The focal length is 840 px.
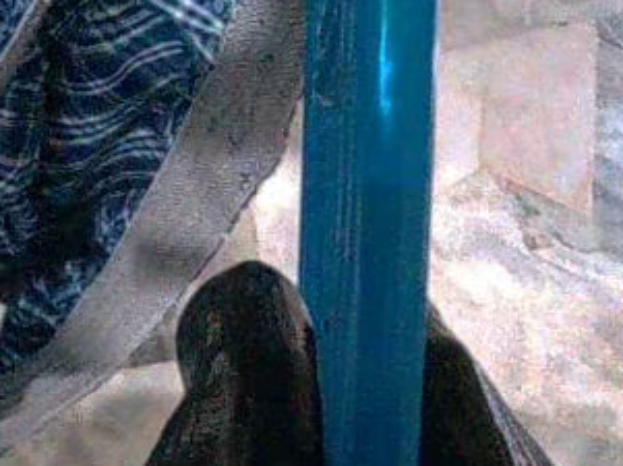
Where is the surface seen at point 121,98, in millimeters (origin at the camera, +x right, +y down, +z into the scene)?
(-41, -29, 180)

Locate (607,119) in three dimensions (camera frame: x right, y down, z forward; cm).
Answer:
(41.7, -16.0, 124.0)

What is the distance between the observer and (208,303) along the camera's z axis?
91mm

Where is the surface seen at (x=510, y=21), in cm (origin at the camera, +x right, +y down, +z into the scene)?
(26.8, -28.6, 119.2)

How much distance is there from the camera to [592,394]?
1074mm

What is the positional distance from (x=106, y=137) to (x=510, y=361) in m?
0.899

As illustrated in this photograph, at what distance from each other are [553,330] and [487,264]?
12.3cm

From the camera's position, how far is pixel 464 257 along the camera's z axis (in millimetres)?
1033

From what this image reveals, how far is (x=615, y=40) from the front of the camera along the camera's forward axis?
4.264 feet

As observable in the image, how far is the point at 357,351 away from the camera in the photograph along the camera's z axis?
60mm

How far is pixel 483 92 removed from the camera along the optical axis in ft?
3.702

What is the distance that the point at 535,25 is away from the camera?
1214mm

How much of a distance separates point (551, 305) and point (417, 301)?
1066mm

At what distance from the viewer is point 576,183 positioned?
1.170 meters

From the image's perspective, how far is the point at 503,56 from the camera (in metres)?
1.165
